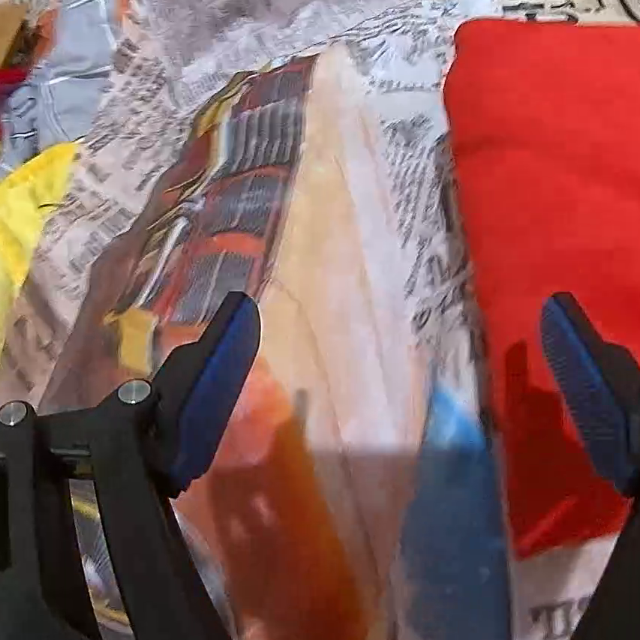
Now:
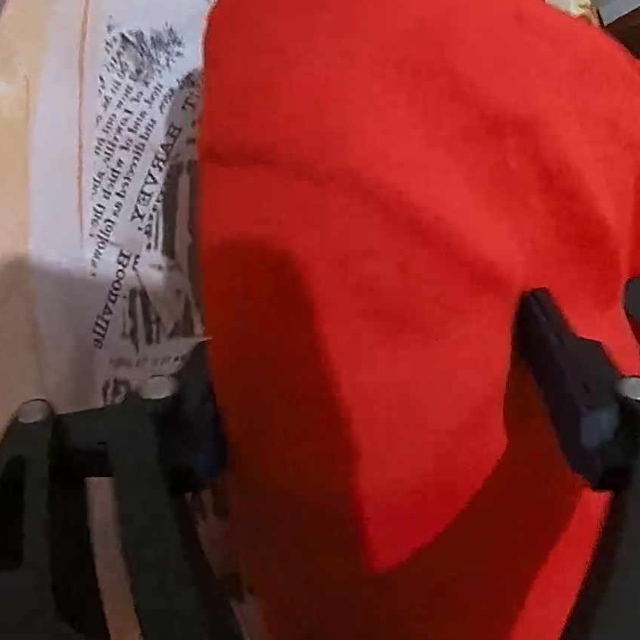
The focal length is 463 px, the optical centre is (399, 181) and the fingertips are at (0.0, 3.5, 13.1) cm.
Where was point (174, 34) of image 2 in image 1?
[424, 117]
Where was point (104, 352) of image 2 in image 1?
[414, 297]
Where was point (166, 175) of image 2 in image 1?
[440, 190]
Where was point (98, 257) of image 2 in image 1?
[405, 247]
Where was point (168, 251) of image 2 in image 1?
[449, 229]
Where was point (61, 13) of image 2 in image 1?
[347, 121]
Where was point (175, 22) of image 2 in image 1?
[422, 110]
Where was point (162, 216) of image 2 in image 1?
[442, 212]
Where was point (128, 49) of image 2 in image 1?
[398, 131]
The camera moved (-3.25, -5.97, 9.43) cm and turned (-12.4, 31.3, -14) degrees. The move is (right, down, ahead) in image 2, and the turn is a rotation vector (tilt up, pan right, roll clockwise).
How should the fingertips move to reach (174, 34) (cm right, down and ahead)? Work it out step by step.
In image 1: (424, 117)
Lens distortion: too large to triangulate
Depth by eye ≈ 15.9 cm
Right of the camera ≈ -8.8 cm
Down from the camera ≈ -5.7 cm
From the fingertips = (right, down, depth) - fingertips = (-8.8, -5.7, 15.9) - (0.0, 3.5, 13.1) = (-8.8, -9.2, 2.8) cm
If I closed now, would that point be between the fingertips? no
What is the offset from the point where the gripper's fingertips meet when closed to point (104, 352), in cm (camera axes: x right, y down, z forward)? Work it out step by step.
In image 1: (414, 297)
Lens distortion: too large to triangulate
Depth by eye ≈ 11.8 cm
Right of the camera ≈ -9.4 cm
Down from the camera ≈ 5.4 cm
From the fingertips = (right, down, depth) - fingertips = (-9.4, 5.4, 11.8) - (0.0, 3.5, 13.1) = (-9.4, 1.9, -1.3) cm
If I closed now, would that point be between the fingertips? no
